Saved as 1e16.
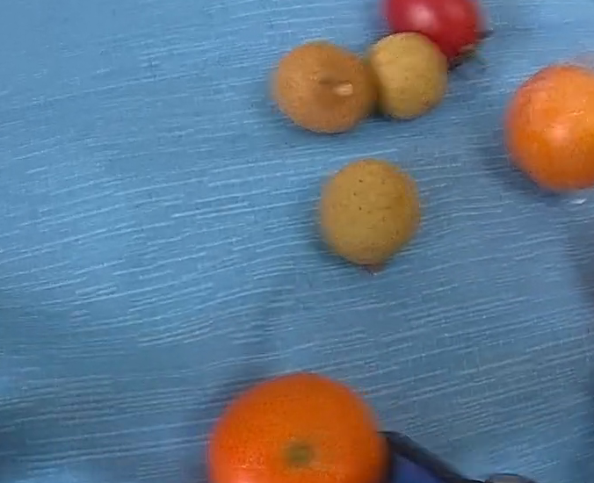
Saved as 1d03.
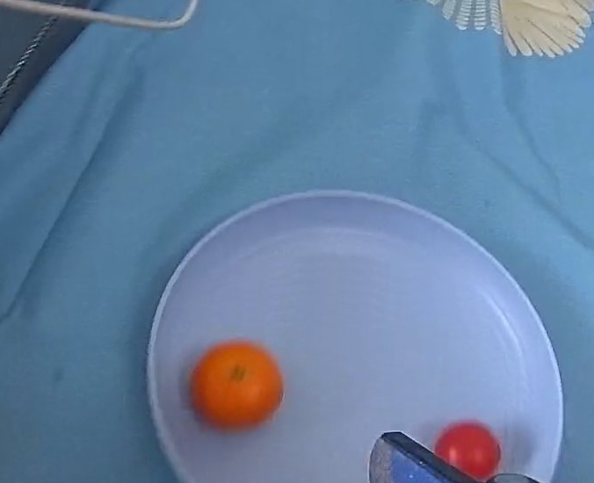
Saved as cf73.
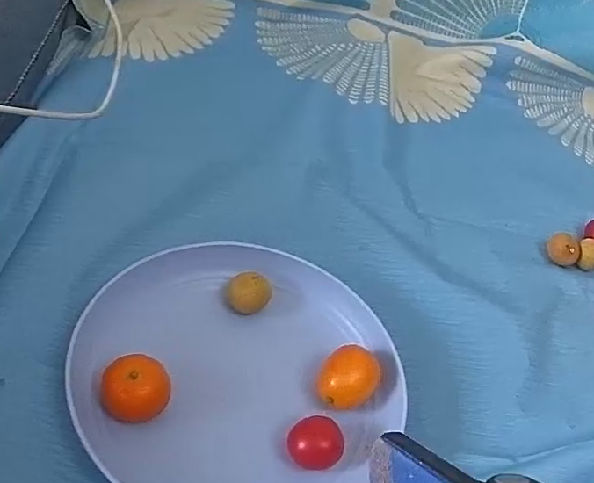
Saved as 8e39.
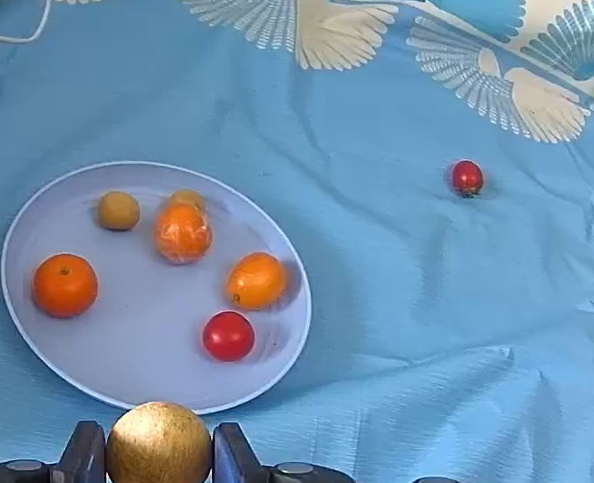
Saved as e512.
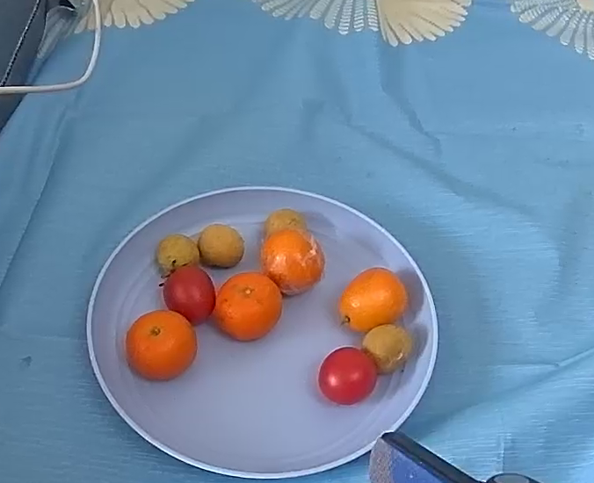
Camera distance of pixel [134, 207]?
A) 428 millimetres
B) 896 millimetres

A

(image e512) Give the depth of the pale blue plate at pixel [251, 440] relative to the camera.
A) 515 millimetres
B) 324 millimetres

B

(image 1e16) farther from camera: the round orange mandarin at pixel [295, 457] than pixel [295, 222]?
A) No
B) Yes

A

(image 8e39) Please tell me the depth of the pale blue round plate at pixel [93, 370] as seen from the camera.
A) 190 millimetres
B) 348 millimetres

B

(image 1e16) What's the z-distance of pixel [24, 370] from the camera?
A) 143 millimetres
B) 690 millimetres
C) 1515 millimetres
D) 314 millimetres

A

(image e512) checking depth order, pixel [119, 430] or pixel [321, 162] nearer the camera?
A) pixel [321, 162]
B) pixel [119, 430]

B

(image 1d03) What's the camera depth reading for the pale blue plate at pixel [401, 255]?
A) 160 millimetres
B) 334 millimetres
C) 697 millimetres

B

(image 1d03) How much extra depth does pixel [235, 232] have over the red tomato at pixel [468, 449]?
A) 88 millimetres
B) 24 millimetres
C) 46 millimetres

C

